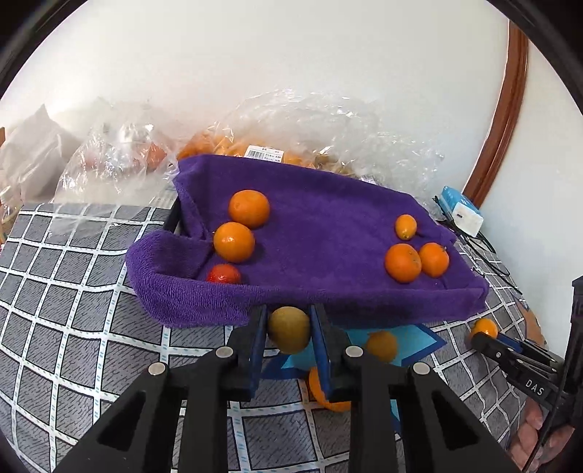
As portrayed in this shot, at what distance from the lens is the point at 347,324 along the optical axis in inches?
5.85

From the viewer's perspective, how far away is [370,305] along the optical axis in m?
0.142

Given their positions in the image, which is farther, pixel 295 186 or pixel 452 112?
pixel 452 112

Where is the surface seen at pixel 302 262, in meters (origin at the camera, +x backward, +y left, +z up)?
(-0.195, -0.013, -0.009)

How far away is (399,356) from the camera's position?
0.149 meters

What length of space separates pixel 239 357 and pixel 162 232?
0.340 ft

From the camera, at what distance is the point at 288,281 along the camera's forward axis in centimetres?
17.5

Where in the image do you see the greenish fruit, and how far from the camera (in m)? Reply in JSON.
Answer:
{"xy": [289, 329], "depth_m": 0.103}

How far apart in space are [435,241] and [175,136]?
0.400 metres

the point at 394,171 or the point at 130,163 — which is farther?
the point at 394,171

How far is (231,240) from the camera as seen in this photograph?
161 millimetres

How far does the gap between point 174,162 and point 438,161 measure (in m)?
0.443

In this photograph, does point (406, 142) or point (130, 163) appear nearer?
point (130, 163)

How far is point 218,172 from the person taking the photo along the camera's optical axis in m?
0.249

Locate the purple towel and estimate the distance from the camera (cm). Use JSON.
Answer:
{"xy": [328, 233], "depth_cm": 23.8}

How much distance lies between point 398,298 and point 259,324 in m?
0.106

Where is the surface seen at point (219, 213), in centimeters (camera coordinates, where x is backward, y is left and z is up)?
(-21.9, 7.0, 4.0)

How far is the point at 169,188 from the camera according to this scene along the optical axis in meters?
0.200

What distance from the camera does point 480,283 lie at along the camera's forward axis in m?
0.187
